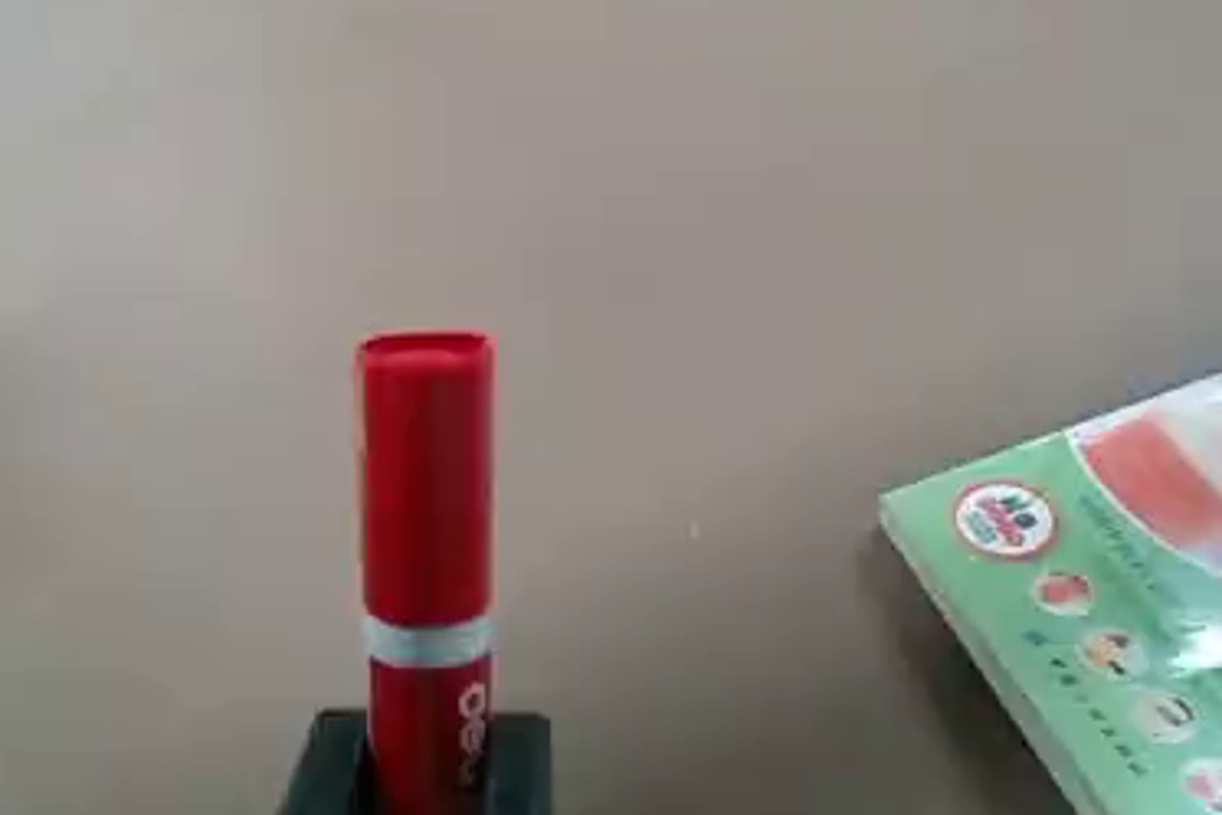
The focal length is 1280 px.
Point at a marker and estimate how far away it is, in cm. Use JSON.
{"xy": [420, 378], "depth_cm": 13.4}
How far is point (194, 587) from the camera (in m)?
0.435
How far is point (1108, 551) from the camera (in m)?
0.351
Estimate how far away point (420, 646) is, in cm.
14.1
